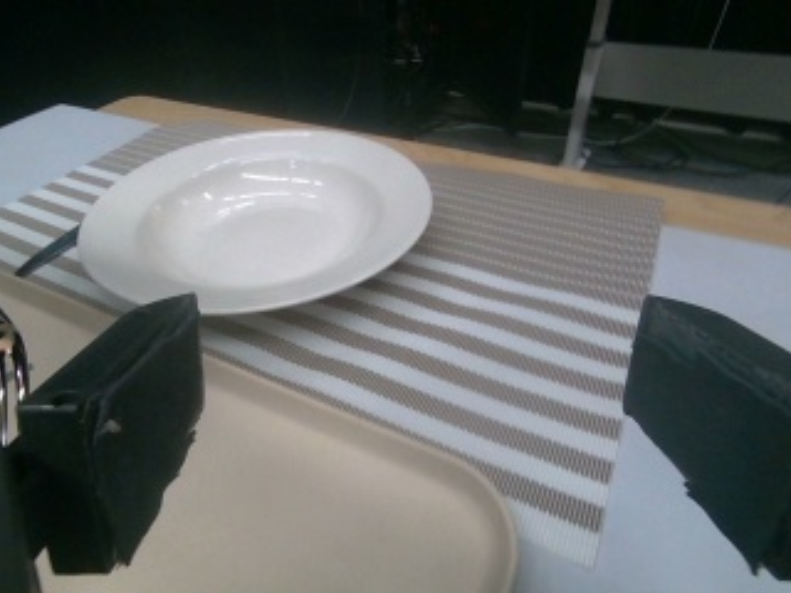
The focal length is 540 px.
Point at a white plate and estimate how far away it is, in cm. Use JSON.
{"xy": [263, 216], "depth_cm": 37.2}
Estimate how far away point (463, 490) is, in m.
0.208
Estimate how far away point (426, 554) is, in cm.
19.4
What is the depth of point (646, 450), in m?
0.225
